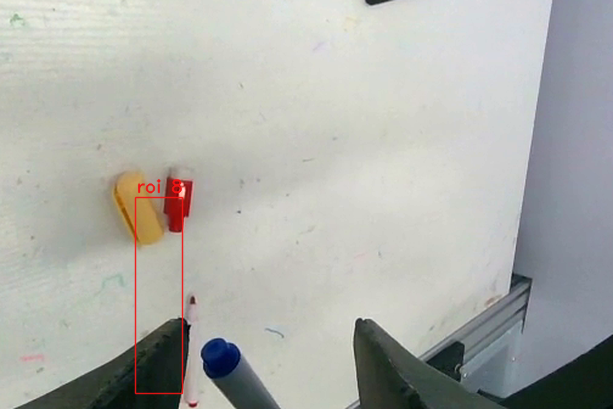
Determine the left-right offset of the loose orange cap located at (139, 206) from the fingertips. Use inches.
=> left: 3.2 inches
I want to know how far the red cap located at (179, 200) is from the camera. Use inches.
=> 11.5 inches
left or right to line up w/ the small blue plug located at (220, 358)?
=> left
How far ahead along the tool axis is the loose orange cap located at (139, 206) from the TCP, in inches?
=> 4.4 inches
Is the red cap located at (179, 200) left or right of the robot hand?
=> left
